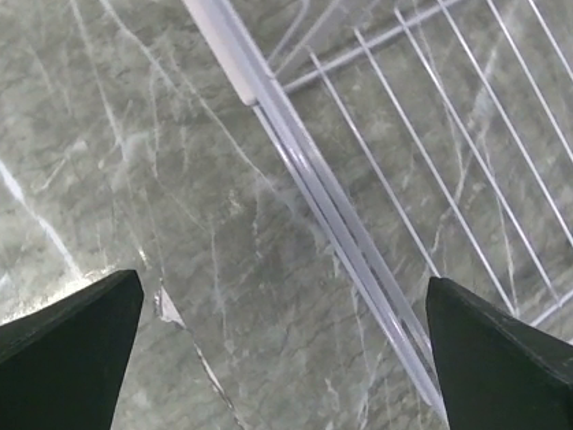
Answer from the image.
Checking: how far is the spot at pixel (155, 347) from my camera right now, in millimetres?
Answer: 289
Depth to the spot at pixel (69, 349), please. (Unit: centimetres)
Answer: 10.6
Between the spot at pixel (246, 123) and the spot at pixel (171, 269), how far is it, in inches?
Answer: 3.6
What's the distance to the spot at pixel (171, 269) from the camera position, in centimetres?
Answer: 29.4
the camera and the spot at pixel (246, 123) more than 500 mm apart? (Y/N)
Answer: N.
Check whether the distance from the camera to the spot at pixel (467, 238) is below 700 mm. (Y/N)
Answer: Y.
